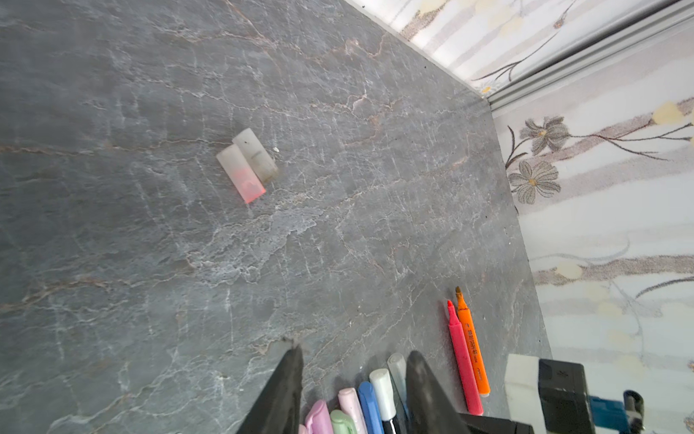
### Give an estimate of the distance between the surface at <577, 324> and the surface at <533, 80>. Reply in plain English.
Looks like 52 cm.

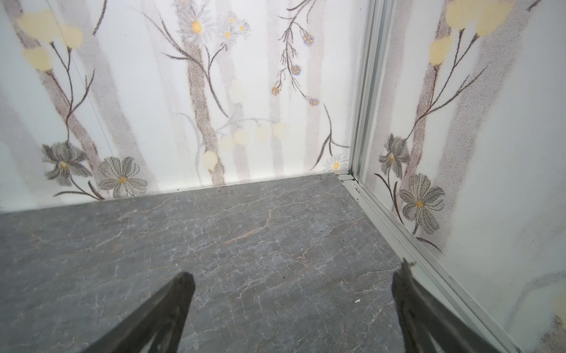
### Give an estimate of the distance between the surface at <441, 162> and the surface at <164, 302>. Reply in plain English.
Looks like 42 cm.

